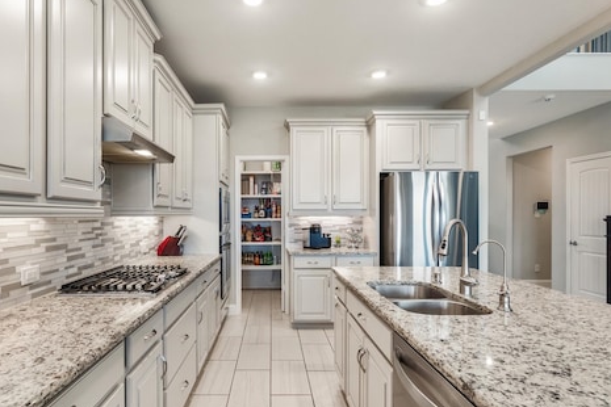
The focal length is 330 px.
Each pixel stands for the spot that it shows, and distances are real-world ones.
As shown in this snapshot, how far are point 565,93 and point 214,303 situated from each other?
4925mm

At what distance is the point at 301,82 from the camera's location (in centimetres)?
377

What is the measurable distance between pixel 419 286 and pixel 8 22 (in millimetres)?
2291

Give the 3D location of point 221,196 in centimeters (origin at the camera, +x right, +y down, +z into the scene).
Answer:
(-103, -8, 387)

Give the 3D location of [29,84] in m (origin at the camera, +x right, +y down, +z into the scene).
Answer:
(-0.98, -0.42, 1.07)

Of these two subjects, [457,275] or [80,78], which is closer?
[80,78]

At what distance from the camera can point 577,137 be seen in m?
5.38

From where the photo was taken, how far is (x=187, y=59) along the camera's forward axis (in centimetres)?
311

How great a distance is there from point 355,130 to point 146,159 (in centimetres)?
276

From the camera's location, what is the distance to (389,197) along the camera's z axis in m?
3.99

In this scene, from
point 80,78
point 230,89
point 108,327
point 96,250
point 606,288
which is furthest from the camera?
point 606,288

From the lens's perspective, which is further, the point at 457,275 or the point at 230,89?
the point at 230,89

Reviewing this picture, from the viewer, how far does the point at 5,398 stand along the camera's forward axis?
2.26 ft

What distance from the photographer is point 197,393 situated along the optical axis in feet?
7.78

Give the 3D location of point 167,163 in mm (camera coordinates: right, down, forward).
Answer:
(-1159, -332, 2628)

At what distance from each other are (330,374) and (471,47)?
3142mm

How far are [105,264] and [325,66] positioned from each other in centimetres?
273

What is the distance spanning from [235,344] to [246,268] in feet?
6.16

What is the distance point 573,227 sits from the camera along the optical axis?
213 inches

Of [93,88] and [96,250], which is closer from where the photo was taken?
[93,88]

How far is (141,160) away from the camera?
234 cm

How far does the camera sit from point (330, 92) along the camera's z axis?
4173 mm

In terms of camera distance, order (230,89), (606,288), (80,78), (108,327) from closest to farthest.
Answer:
(108,327), (80,78), (230,89), (606,288)
